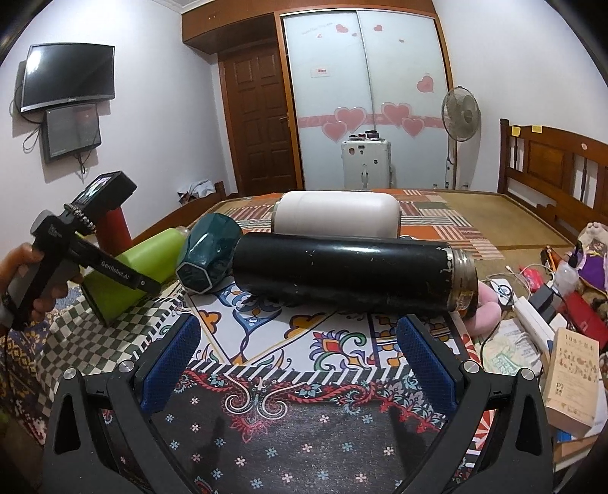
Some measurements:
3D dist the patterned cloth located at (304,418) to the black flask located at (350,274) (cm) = 10.6
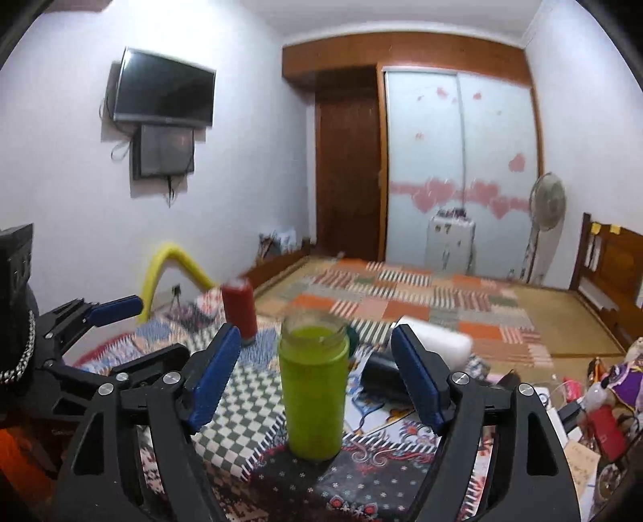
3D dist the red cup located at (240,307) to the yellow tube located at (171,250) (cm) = 109.7
